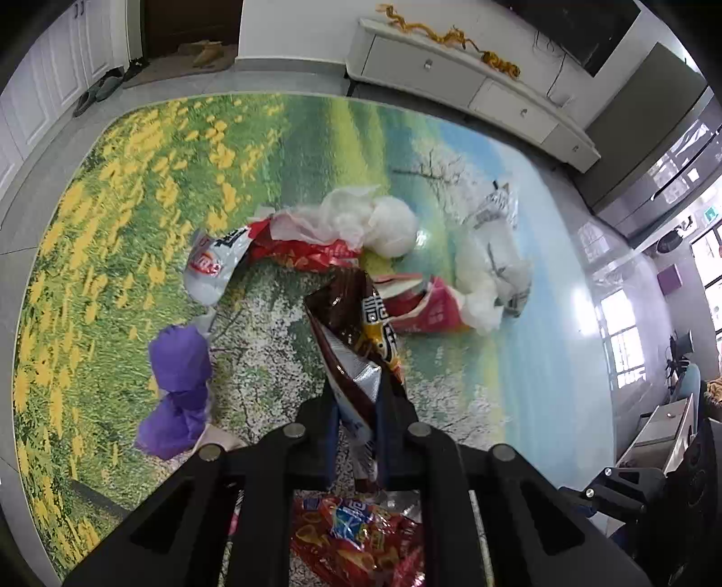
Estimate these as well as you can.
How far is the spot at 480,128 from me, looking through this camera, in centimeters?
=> Approximately 128.9 cm.
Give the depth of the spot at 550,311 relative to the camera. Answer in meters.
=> 0.215 m or so.
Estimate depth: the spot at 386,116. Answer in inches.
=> I'd estimate 10.2 in.
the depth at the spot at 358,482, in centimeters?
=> That's 11.8 cm.
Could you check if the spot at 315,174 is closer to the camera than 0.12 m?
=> No.
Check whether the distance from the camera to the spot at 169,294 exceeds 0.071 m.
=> Yes.
